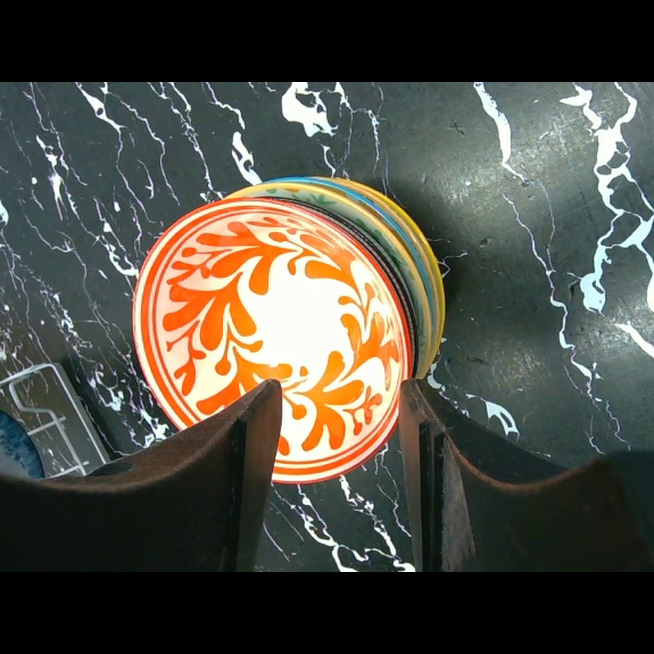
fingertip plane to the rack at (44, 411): 12.9 cm
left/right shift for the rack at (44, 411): 28.4 cm left
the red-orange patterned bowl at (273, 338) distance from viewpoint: 21.6 cm
